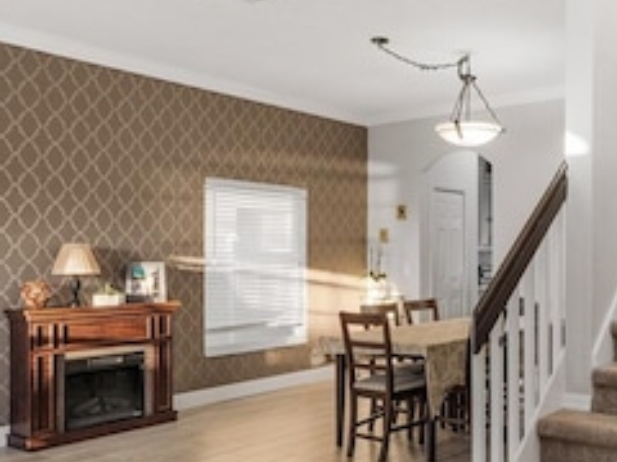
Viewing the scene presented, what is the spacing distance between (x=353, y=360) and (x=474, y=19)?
2.41m

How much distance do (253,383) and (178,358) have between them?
83 cm

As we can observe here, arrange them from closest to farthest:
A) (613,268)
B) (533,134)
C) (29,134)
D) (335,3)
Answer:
(613,268) → (335,3) → (29,134) → (533,134)

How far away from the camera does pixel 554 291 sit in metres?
2.98

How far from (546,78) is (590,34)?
3.51 meters

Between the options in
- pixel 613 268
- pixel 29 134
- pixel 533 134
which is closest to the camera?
pixel 613 268

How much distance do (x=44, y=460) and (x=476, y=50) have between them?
4121mm

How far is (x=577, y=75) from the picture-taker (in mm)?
3102

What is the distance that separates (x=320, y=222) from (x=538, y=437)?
5.01 metres

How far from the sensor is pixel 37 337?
5249mm

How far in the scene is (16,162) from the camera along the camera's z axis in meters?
5.62

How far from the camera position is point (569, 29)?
3168 mm

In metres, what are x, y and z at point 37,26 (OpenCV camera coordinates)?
(-1.75, -1.35, 5.60)

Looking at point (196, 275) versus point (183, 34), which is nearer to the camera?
point (183, 34)

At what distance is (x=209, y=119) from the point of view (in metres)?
6.78

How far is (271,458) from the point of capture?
4634mm

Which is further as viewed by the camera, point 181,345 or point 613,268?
point 181,345

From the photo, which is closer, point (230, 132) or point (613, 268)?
point (613, 268)

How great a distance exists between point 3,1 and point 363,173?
394cm

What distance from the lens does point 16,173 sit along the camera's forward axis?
221 inches

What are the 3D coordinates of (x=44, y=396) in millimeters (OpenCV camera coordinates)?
(-1662, 1109, 5231)

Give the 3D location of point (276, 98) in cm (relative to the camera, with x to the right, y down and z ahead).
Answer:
(-23, -123, 726)

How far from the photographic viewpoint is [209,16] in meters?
5.19
